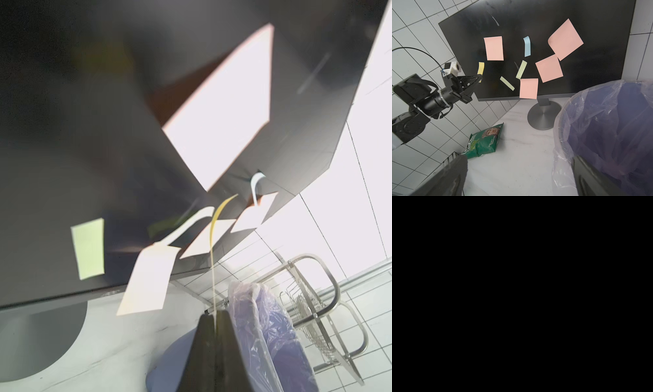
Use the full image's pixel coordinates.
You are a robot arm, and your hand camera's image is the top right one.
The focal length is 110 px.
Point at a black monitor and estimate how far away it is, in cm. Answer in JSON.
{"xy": [537, 17], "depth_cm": 31.9}
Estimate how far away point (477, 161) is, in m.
0.583
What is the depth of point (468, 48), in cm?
47.7
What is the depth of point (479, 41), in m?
0.441
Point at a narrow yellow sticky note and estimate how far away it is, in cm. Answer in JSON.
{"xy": [480, 68], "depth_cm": 50.7}
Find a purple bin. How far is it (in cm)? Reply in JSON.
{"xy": [622, 119], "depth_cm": 28.8}
